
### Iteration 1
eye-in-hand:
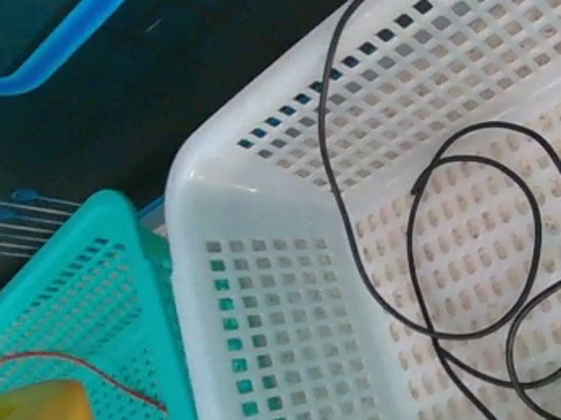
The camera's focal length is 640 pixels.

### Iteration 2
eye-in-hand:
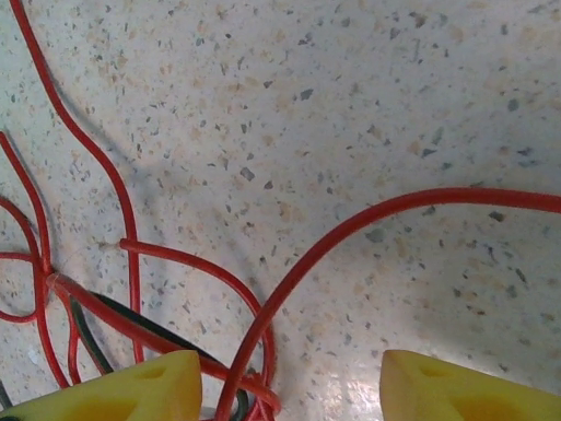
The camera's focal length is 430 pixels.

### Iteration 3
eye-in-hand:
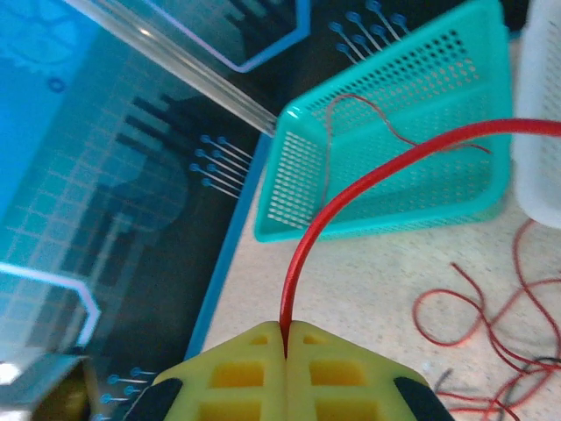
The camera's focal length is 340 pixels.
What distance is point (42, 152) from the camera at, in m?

Approximately 0.601 metres

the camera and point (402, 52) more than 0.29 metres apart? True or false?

True

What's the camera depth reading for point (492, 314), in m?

Approximately 0.343 metres

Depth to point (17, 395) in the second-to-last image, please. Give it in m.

Approximately 0.229 metres

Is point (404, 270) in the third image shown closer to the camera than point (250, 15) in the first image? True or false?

False

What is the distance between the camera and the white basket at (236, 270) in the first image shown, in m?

Approximately 0.331 metres

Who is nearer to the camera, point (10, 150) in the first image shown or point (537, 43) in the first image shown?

Point (537, 43) in the first image shown

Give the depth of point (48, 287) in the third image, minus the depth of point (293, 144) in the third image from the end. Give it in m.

0.272 metres

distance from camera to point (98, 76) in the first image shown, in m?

Approximately 0.379 metres

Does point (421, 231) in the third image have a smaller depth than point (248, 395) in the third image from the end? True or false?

False

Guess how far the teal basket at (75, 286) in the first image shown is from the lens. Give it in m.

Approximately 0.447 metres

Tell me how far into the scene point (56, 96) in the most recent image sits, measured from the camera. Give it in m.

Approximately 0.613 metres

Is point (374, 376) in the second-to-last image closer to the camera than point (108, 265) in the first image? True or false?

True

